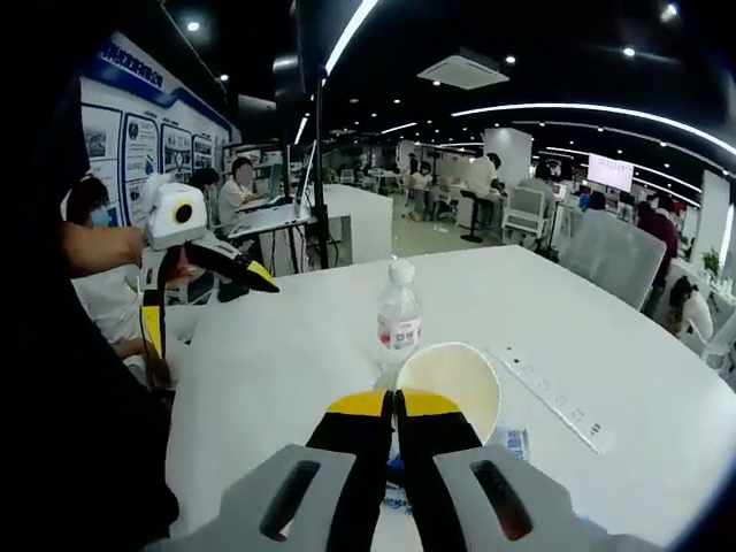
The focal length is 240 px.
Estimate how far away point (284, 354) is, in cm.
40.3
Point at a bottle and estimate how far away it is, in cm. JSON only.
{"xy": [399, 321], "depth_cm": 31.7}
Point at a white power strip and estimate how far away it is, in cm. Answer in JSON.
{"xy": [579, 416], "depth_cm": 25.8}
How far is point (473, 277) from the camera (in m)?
0.706
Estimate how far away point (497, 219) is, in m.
3.603
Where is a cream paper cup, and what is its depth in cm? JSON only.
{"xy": [453, 370], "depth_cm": 13.9}
